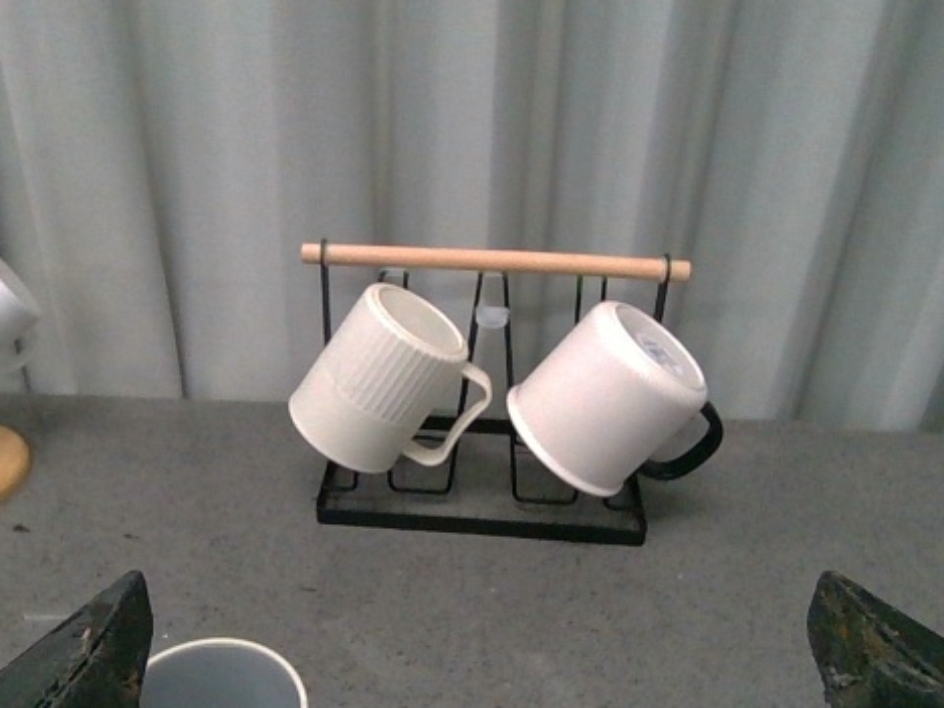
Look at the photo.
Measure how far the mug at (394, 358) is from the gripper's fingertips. That's about 37.6 cm.
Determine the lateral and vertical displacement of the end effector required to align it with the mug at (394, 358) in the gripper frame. Move the gripper 1.2 cm to the left and 13.9 cm down.
